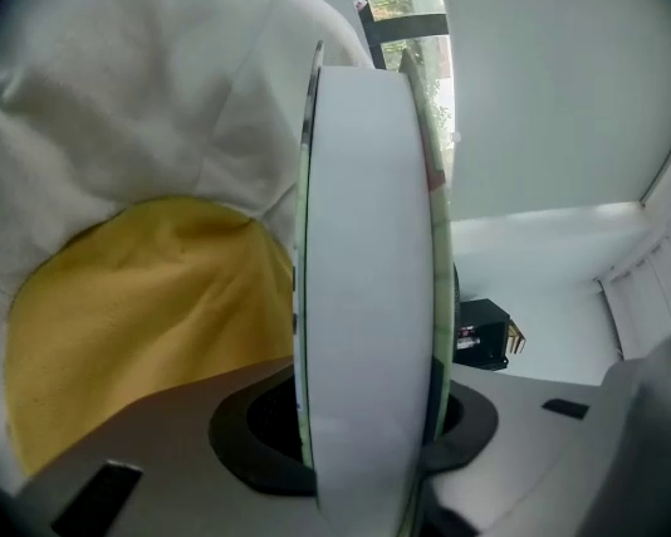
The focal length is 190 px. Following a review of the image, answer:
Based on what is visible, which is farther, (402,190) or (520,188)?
(520,188)

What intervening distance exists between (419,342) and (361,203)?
1.93 inches

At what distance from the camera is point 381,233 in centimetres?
5.7

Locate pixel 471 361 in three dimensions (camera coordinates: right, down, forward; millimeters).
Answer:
(946, 676, 1077)

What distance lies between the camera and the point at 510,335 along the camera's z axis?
0.961 m

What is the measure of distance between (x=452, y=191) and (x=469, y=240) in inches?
11.26

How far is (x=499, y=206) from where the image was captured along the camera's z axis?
0.768m

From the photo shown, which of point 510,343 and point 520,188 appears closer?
point 520,188

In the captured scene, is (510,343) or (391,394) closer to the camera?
(391,394)

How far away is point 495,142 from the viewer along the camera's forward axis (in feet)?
1.658

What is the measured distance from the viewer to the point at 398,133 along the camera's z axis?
0.058m

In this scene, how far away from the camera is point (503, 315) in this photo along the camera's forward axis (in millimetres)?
968

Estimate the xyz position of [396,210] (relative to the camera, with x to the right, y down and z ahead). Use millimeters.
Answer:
(19, -19, 57)

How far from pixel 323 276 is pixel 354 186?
3.1 cm

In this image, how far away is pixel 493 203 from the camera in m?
0.756

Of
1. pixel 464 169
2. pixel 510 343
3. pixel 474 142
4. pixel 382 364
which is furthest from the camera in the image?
pixel 510 343

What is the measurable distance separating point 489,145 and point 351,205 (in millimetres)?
887

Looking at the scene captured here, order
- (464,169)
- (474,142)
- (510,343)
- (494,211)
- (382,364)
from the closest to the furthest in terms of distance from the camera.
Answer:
(382,364) → (474,142) → (464,169) → (494,211) → (510,343)

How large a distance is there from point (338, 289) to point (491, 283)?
1540 mm

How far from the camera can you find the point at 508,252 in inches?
31.19

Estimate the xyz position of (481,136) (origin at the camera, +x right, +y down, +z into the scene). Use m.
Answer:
(0.549, -0.502, 0.503)

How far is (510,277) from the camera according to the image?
40.04 inches
